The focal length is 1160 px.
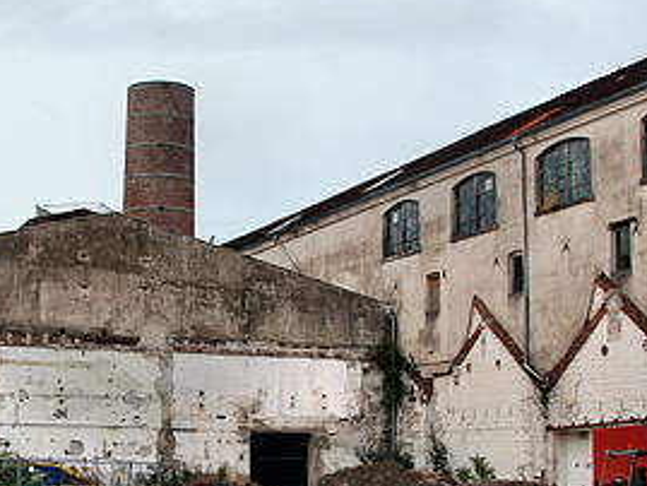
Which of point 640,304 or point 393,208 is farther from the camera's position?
point 393,208

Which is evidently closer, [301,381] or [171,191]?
[301,381]

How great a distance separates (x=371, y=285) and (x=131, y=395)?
8.25 meters

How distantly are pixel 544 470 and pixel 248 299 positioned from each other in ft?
26.9

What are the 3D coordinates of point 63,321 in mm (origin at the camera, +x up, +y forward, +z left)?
(-1803, 26448, 6027)

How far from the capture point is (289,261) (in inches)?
1446

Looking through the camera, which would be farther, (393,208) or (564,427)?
(393,208)

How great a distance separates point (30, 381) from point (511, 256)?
11452 millimetres

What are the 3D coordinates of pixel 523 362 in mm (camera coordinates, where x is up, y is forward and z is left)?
(-2698, 26288, -4484)

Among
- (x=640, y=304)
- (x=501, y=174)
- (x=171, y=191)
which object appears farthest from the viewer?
(x=171, y=191)

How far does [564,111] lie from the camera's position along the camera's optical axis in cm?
2667

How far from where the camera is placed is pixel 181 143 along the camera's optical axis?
36.1m

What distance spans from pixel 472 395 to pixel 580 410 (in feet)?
12.2

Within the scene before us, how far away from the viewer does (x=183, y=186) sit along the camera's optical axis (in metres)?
35.8

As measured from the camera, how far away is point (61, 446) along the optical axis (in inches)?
1022

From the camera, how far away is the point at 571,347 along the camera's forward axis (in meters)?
25.0

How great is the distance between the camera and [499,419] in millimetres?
26919

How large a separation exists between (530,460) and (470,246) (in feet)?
18.1

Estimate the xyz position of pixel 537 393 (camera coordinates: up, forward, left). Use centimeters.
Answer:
(-335, 2584, -474)

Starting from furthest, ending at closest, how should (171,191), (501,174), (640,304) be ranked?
(171,191), (501,174), (640,304)

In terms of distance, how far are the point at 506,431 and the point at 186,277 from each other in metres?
8.40

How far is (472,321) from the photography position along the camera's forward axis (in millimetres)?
28119

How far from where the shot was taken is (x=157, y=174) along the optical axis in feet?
117
